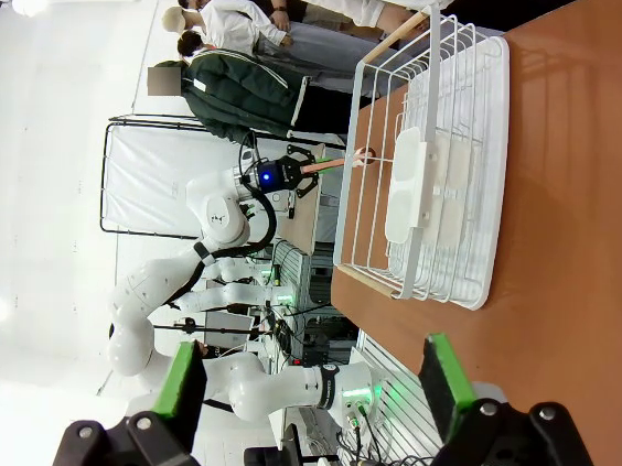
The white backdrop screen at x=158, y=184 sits 2.9 m from the camera.
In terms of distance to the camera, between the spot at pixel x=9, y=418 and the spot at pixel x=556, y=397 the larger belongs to the spot at pixel x=9, y=418.
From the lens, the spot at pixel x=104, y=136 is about 2.8 m away.
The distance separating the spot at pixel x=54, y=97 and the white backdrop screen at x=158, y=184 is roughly 1.2 m.
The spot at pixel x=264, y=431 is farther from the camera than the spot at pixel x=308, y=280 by 1.1 m.
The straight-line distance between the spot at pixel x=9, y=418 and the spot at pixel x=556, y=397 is 3.6 m.
